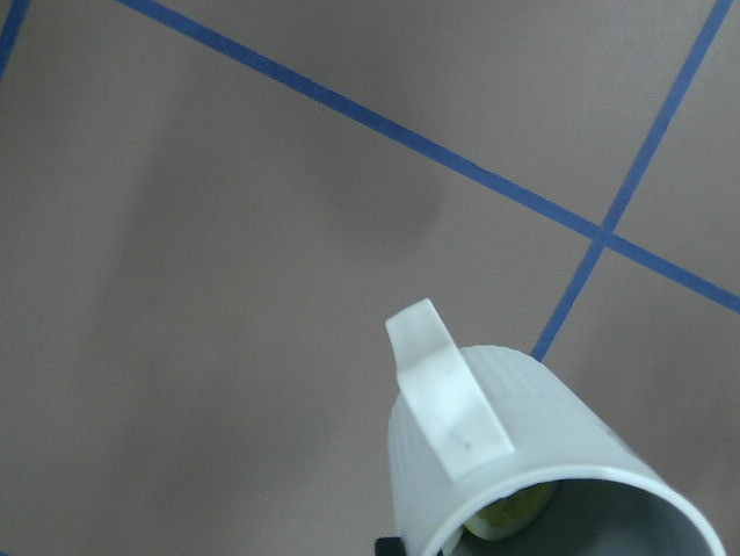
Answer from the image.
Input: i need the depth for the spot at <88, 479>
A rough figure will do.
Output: around 38 cm
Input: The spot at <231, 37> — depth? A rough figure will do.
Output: around 34 cm
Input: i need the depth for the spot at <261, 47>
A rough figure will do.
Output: around 34 cm
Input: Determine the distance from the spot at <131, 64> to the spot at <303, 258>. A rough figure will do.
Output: around 16 cm
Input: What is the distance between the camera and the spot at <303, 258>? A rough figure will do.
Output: around 36 cm
